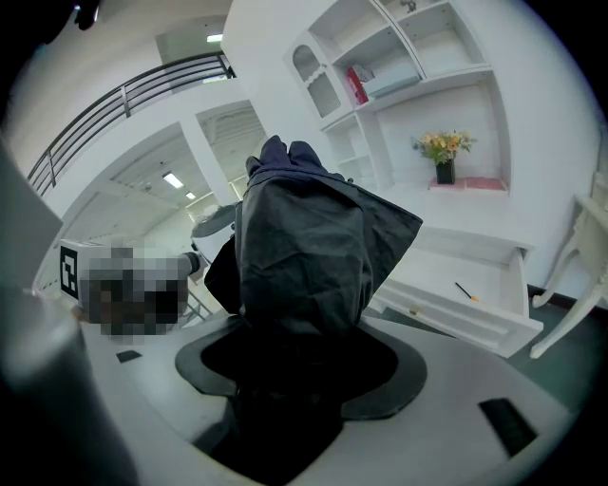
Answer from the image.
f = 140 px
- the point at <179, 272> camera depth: 0.116 m
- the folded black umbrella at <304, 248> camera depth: 0.075 m
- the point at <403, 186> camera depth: 0.725 m
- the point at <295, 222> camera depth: 0.076 m
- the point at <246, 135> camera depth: 2.290 m
